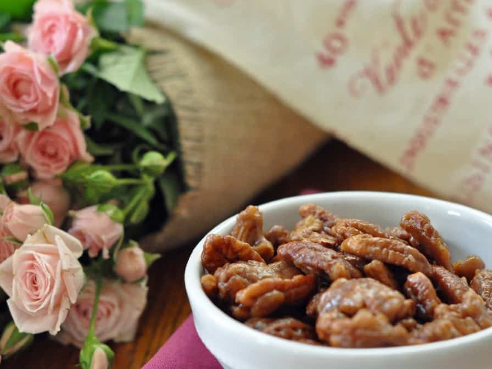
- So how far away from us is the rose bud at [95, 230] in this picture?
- 466 mm
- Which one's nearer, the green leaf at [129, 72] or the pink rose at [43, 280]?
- the pink rose
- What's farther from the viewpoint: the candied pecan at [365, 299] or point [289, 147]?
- point [289, 147]
